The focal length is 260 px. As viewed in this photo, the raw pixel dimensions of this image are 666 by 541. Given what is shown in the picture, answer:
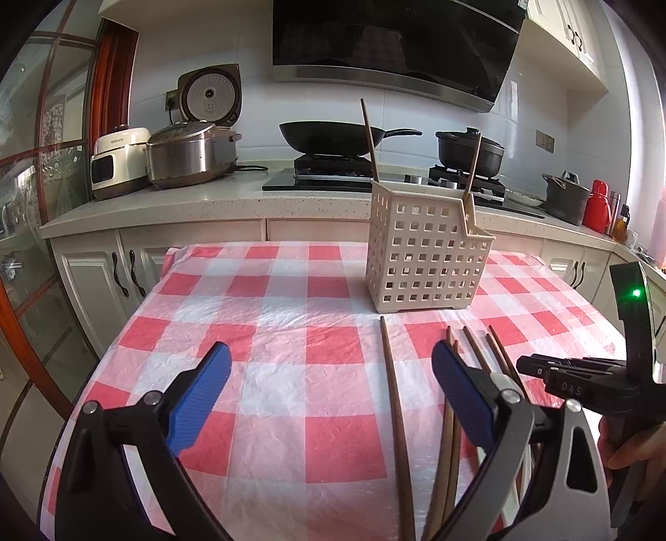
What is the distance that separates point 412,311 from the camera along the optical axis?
12.32 inches

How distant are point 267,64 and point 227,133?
40.0 cm

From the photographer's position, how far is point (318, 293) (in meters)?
0.343

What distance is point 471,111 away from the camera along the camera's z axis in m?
0.868

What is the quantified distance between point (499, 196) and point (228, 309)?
2.727 feet

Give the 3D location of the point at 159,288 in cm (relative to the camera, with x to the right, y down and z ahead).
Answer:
(-26.2, 2.1, 32.6)

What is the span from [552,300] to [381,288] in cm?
35.3

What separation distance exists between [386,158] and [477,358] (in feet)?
3.058

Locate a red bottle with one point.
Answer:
(597, 206)

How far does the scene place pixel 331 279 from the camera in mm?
376

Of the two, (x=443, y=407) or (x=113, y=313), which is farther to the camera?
(x=113, y=313)

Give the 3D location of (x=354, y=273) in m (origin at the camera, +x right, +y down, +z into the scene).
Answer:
(0.035, -0.001, 0.397)

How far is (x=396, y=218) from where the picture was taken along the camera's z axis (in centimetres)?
24.9

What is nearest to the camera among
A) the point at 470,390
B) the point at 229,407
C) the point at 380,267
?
the point at 470,390

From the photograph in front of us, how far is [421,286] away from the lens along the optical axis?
29.2 centimetres

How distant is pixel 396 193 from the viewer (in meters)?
0.234

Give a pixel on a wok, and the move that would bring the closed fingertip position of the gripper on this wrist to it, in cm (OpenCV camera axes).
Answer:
[333, 135], offset (0.4, -37.7, 44.3)

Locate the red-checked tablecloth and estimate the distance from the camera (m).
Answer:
[291,333], 0.267 m

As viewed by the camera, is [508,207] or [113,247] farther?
[508,207]

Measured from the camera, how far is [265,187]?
0.497 meters

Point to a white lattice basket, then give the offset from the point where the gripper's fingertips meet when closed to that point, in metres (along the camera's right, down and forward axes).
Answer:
[429,258], offset (0.110, -0.052, 0.145)

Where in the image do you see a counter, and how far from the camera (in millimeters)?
(208,208), 434 millimeters
